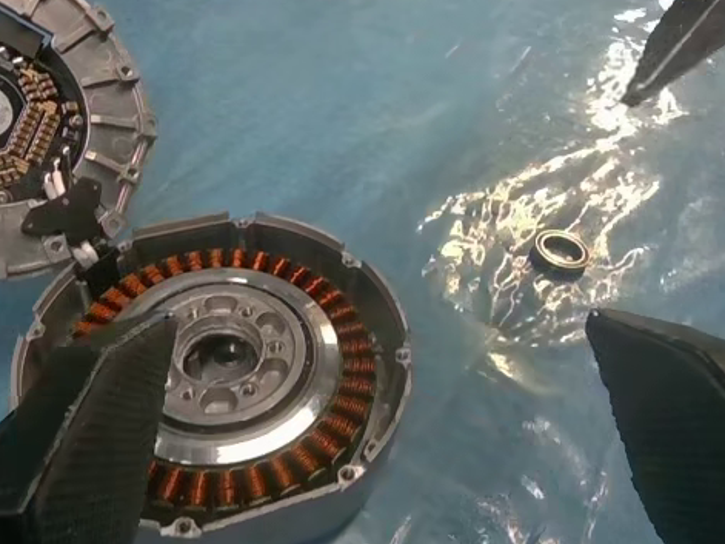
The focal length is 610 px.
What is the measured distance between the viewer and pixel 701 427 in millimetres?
76

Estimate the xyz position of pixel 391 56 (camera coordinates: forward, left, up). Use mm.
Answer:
(326, -16, 115)

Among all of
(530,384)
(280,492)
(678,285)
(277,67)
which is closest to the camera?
(280,492)

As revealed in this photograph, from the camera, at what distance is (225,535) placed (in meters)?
0.12

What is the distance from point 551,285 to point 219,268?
118 millimetres

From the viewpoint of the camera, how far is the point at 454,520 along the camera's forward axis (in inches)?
5.99

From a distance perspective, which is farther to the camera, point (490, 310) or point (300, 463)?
point (490, 310)

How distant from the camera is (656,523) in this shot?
0.279ft

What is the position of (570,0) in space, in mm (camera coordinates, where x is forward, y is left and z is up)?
(414, -139, 182)

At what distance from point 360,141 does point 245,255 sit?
114 millimetres

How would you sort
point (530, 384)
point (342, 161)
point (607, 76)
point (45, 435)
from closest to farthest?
point (45, 435), point (530, 384), point (342, 161), point (607, 76)

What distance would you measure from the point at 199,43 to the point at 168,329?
25.8 cm

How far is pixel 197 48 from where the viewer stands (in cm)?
30.7

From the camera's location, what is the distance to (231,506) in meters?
0.12

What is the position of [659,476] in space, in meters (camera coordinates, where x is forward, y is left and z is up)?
(0.085, -0.040, -0.028)

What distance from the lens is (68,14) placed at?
166 mm

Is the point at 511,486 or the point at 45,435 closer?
the point at 45,435

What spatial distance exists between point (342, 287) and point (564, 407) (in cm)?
7.5

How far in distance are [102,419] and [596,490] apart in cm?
13.8

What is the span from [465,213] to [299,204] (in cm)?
6.5

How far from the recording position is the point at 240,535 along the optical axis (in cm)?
11.8

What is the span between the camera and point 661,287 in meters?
0.22
